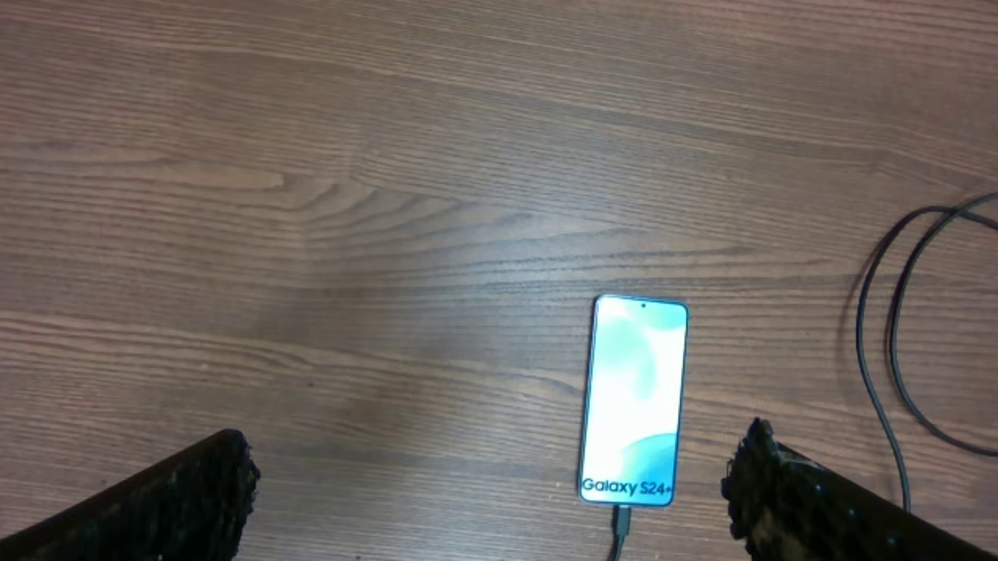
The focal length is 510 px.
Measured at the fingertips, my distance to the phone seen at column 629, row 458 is 324 millimetres.
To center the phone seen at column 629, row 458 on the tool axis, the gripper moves 99 millimetres right and 220 millimetres down.
